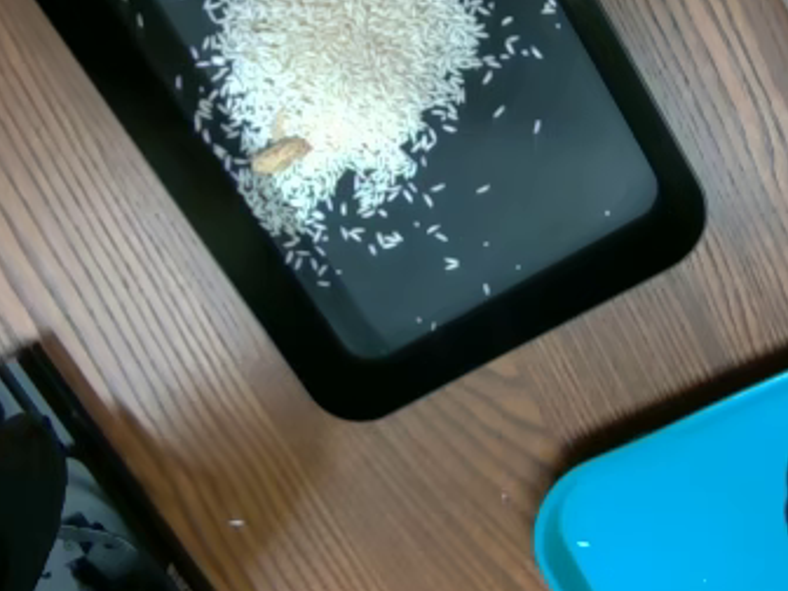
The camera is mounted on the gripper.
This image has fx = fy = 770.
[request] How far does the black tray seen at (585, 221) sit to either side of the jaws?
[reply] right by 2.8 inches
[request] Looking down the gripper's axis, how far ahead of the tips is the black tray seen at (585, 221)?
[reply] 9.2 inches
